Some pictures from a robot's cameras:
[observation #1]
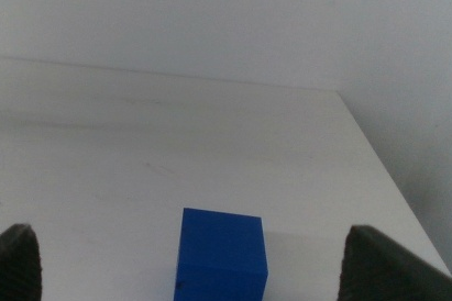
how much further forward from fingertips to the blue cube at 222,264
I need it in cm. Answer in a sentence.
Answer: Along the gripper's pointing direction, the blue cube at 222,264 lies ahead of the fingertips by 12.4 cm.
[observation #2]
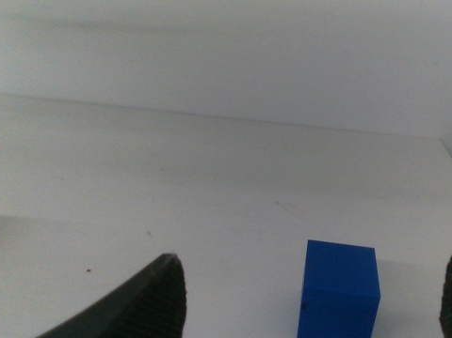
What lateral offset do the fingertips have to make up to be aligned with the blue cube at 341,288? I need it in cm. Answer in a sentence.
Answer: The arm's lateral step to align the jaws with the blue cube at 341,288 is 2.4 cm to the right.
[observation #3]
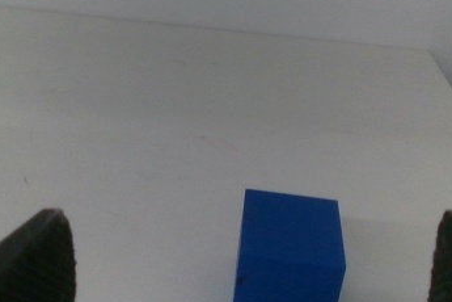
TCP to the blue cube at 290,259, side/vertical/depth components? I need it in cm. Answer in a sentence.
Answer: The end effector reaches the blue cube at 290,259 with its fingertips after moving 2.3 cm to the right, 8.8 cm down and 12.2 cm forward.
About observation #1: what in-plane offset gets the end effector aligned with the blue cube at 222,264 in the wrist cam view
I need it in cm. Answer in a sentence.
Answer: Aligning the claw with the blue cube at 222,264 in the end effector's frame takes 2.4 cm to the right and 8.8 cm down.
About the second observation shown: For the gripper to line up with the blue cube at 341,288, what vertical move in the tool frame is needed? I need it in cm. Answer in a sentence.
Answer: The gripper-frame vertical offset from the gripper line to the blue cube at 341,288 comes out to 8.8 cm down.
